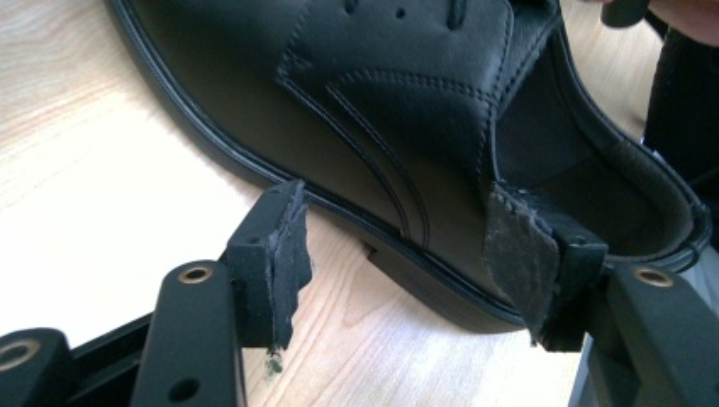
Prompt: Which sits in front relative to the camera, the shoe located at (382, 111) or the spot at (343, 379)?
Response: shoe located at (382, 111)

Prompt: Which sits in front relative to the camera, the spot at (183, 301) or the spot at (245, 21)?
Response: spot at (183, 301)

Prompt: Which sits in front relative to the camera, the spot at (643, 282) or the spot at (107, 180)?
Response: spot at (643, 282)

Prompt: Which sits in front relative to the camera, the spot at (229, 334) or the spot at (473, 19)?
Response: spot at (229, 334)

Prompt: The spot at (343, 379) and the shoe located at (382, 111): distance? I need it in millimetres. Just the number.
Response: 112

